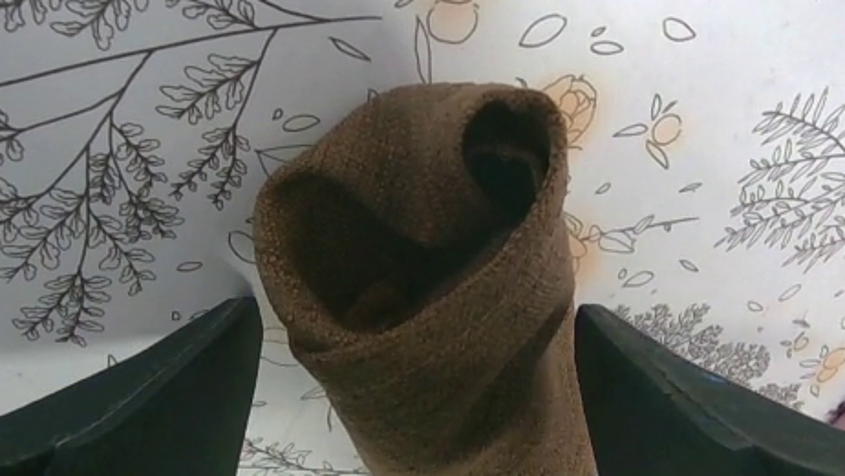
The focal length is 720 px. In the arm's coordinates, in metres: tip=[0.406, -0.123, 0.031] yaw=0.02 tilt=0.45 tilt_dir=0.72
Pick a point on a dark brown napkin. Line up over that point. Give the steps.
Dark brown napkin: pixel (412, 251)
Spot straight below the gripper: (414, 318)
Error right in the picture ~ -0.002 m
Error up in the picture ~ 0.020 m
Picture right, in the arm's axes = (cos(yaw), sin(yaw)) = (cos(0.02), sin(0.02)) = (1.000, 0.020)
Picture up, in the arm's axes = (-sin(yaw), cos(yaw)) = (-0.020, 1.000)
Move = error right * picture right + error up * picture up = -0.002 * (1.000, 0.020) + 0.020 * (-0.020, 1.000) = (-0.002, 0.020) m
Goal = tip + move = (0.406, -0.123) + (-0.002, 0.020) = (0.404, -0.103) m
Distance to move = sqrt((-0.002)**2 + 0.020**2) = 0.02010 m
Lined up before moving (within 0.02 m)? 0.02010 >= 0.02, so no
